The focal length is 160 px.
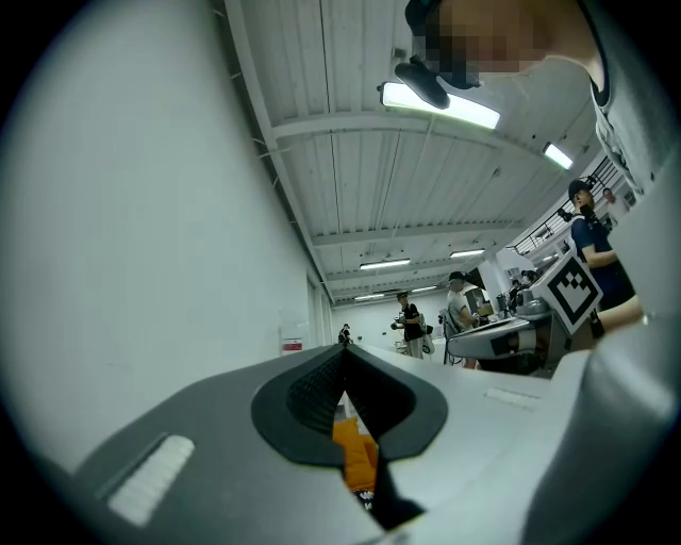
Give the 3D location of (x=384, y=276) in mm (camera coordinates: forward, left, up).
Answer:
(4474, -1210, -167)

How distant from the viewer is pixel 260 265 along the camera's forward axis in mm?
1191

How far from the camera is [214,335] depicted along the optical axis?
608 mm

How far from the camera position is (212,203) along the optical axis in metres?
0.683

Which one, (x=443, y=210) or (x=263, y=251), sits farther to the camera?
(x=443, y=210)

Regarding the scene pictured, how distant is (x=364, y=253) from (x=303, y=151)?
249.3cm

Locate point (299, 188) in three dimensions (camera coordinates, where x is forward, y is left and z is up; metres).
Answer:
(1.877, 0.536, 1.031)

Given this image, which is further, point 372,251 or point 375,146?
point 372,251

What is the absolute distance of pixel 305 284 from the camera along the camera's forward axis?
8.829 ft

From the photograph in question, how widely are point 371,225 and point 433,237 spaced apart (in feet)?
5.517

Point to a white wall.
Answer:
[139,235]

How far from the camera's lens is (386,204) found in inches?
91.79

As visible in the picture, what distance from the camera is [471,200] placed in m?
2.297

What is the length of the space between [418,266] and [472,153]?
326.8 centimetres

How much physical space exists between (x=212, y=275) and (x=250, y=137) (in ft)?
4.106

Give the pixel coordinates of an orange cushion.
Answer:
(356,461)

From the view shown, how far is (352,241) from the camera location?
109.66 inches

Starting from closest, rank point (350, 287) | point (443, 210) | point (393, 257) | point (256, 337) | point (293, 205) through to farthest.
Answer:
1. point (256, 337)
2. point (293, 205)
3. point (443, 210)
4. point (393, 257)
5. point (350, 287)

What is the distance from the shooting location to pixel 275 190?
1650 millimetres
